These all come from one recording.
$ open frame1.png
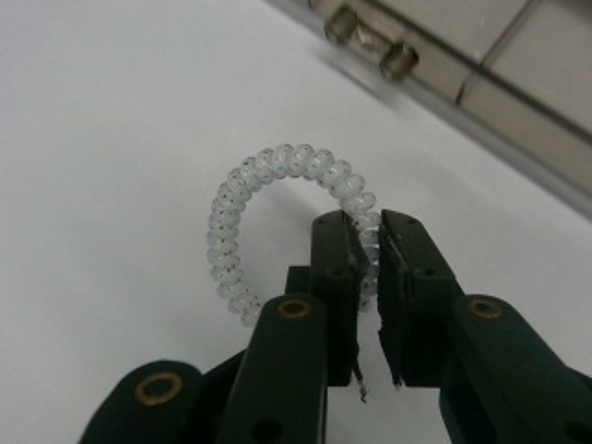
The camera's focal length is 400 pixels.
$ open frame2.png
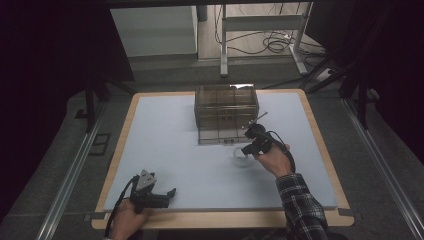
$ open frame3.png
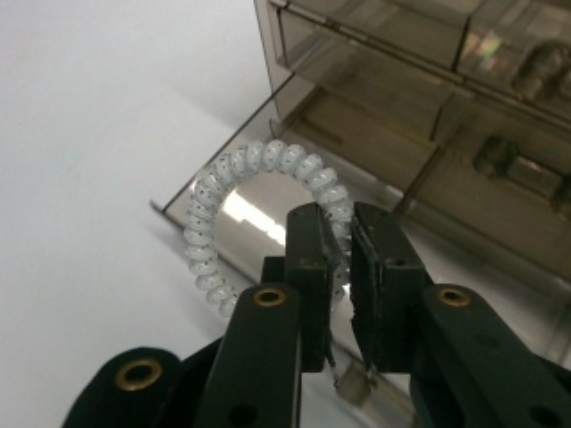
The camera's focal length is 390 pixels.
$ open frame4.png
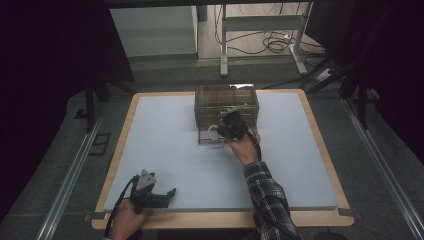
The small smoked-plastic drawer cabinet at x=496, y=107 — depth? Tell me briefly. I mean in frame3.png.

That's 114 millimetres.

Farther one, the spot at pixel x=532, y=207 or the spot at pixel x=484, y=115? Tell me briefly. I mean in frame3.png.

Looks like the spot at pixel x=532, y=207.

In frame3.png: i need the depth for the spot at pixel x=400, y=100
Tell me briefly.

It's about 140 millimetres away.

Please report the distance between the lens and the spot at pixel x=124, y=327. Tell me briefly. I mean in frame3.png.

166 millimetres or so.

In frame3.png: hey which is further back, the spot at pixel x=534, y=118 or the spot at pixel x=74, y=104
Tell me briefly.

The spot at pixel x=74, y=104, I'd say.

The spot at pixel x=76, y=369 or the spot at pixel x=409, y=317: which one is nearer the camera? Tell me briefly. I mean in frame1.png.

The closer one is the spot at pixel x=409, y=317.

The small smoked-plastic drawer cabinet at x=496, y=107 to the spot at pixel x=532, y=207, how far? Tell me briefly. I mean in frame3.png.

Looks like 75 millimetres.

